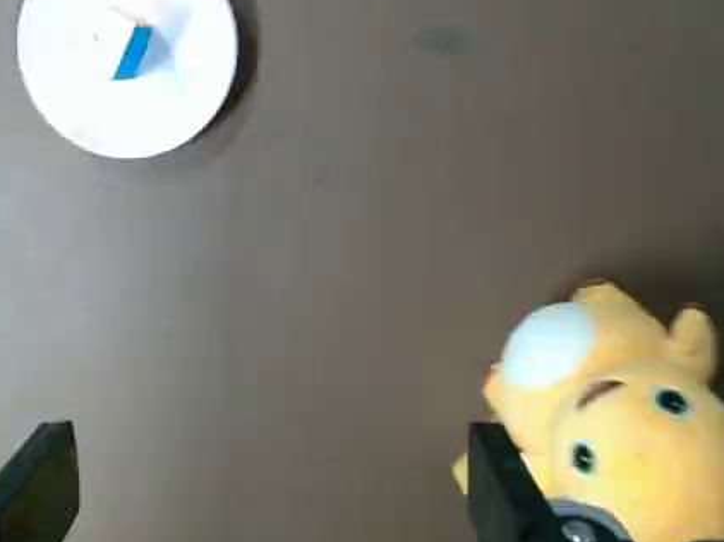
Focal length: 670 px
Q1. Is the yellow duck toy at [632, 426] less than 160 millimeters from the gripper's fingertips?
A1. No.

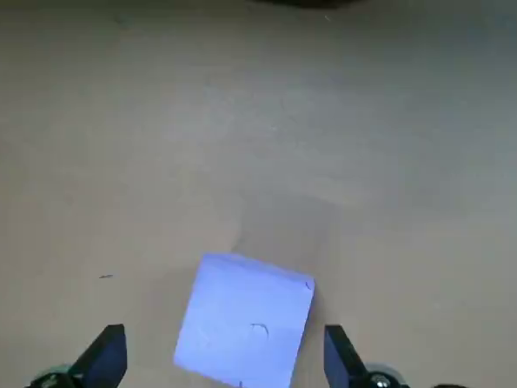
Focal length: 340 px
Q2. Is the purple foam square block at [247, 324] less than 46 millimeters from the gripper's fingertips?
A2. Yes.

